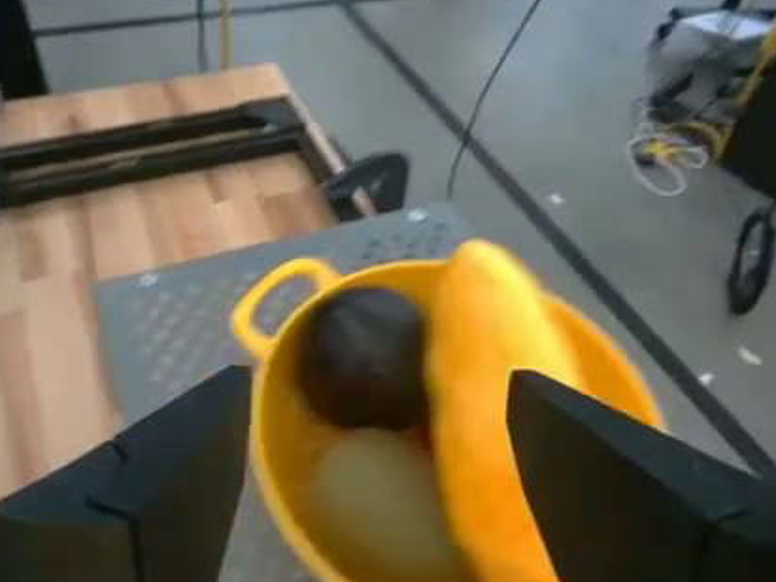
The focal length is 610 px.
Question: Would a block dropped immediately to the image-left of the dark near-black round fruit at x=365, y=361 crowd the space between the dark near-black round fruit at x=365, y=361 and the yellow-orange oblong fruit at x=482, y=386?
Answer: No.

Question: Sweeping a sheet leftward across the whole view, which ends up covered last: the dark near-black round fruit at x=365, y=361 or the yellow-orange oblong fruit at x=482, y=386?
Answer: The dark near-black round fruit.

